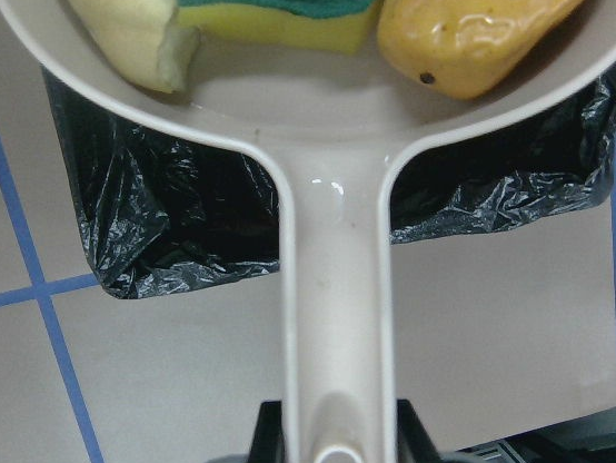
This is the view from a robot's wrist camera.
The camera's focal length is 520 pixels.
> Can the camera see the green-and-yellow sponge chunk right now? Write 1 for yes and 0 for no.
1
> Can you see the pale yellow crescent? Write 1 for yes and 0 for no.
1
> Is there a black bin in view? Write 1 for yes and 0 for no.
1
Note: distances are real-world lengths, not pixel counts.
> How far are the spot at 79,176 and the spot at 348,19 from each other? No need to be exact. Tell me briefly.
Around 7 inches, point to point.
